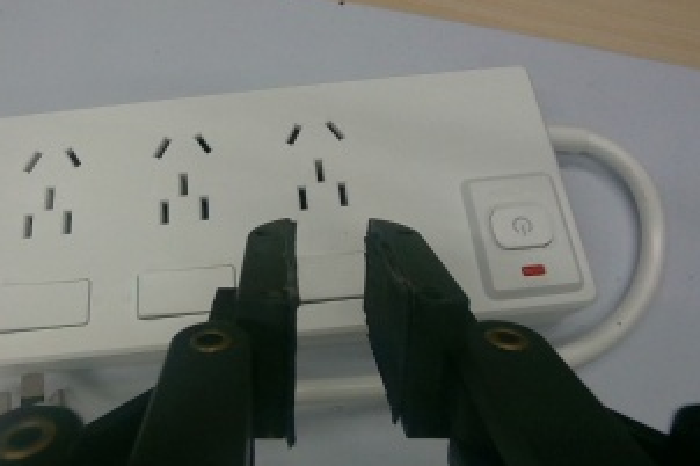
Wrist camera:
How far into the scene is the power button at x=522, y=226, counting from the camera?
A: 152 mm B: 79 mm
A
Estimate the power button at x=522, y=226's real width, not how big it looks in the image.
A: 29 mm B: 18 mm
B
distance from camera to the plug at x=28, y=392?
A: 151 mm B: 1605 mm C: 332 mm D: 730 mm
A
